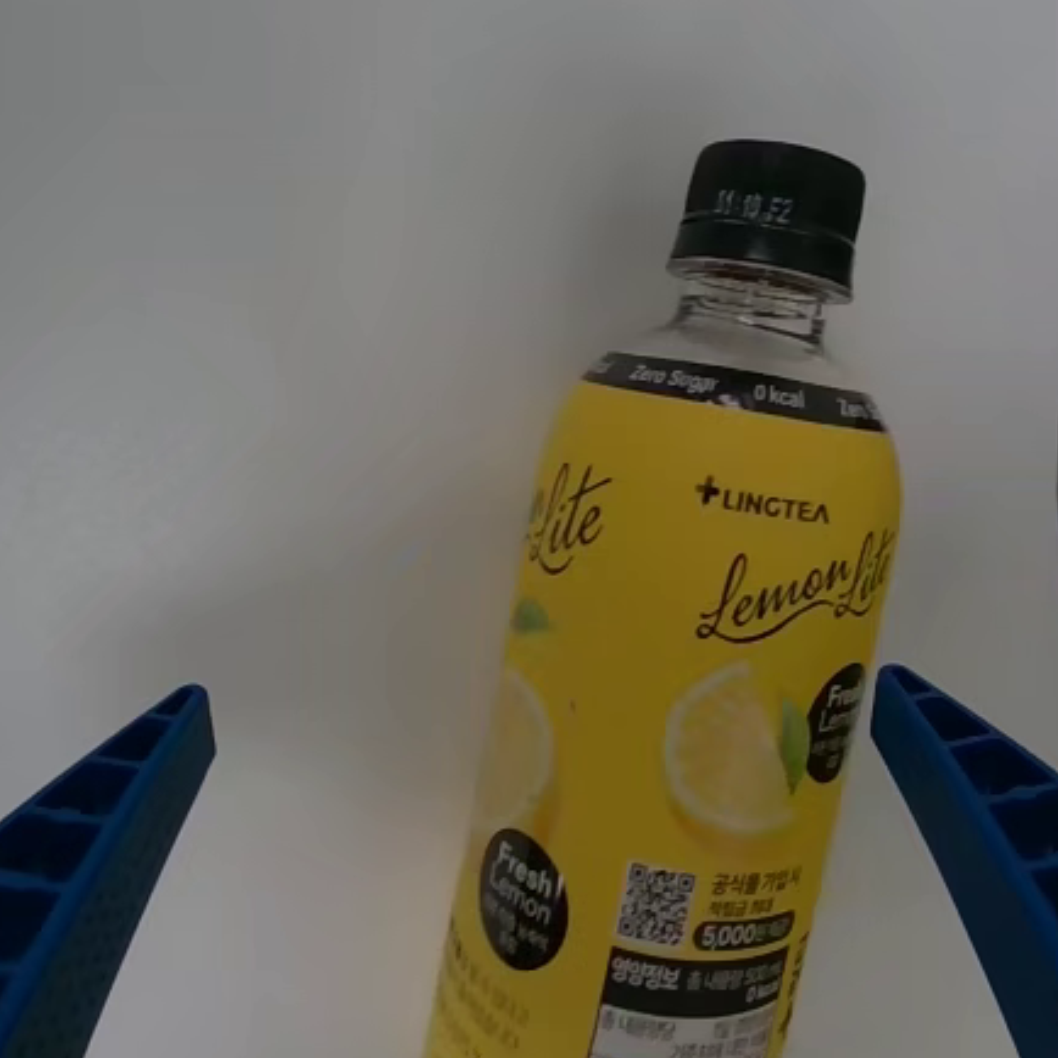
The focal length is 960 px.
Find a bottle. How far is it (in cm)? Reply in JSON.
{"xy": [705, 574], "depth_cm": 14.0}
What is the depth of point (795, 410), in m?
0.14
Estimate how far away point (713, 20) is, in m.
0.20
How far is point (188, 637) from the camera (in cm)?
18.0
